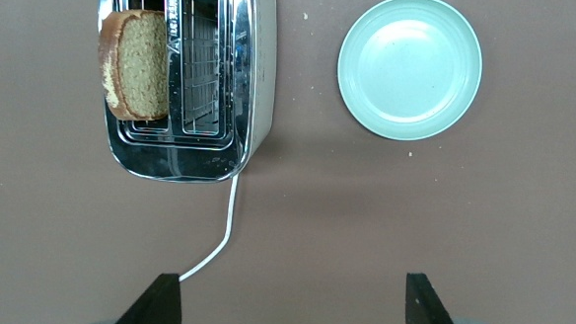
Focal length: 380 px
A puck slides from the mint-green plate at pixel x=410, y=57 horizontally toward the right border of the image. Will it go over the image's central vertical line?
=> no
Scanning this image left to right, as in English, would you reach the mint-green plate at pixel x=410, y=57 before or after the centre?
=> after
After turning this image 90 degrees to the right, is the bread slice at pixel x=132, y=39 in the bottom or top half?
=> top
